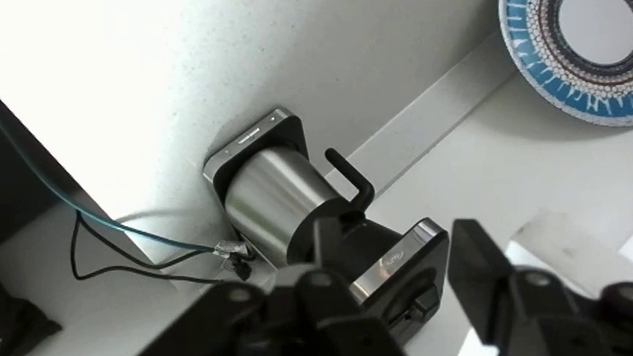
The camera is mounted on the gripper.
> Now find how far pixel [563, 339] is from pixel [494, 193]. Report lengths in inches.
38.2 inches
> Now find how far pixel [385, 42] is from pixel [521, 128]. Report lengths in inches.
13.6 inches
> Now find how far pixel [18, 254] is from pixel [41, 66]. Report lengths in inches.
26.8 inches
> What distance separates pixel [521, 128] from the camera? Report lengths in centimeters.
109.4 centimeters
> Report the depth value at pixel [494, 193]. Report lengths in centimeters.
102.5 centimeters
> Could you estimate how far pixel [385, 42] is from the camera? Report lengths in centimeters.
95.8 centimeters
